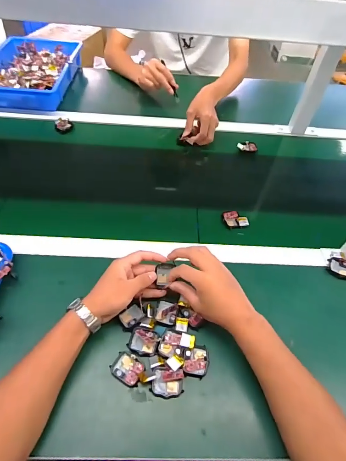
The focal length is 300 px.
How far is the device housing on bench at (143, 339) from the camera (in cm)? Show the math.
Endpoints: (129, 338), (157, 346)
True size ~ 4.5 cm
Size in the image = sqrt((157 - 129)**2 + (346 - 338)**2) = 29 px
Distance = focal length * true size / size in the image = 300 * 4.5 / 29 = 46.6 cm
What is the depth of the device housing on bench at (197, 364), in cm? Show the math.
Endpoints: (200, 346), (200, 378)
True size ~ 5.0 cm
Size in the image = 378 - 346 = 32 px
Distance = focal length * true size / size in the image = 300 * 5.0 / 32 = 46.9 cm
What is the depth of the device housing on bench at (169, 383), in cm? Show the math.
Endpoints: (151, 383), (182, 383)
True size ~ 4.5 cm
Size in the image = 182 - 151 = 31 px
Distance = focal length * true size / size in the image = 300 * 4.5 / 31 = 43.5 cm
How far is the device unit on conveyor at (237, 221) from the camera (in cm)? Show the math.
Endpoints: (222, 220), (247, 218)
True size ~ 5.4 cm
Size in the image = sqrt((247 - 222)**2 + (220 - 218)**2) = 25 px
Distance = focal length * true size / size in the image = 300 * 5.4 / 25 = 64.8 cm
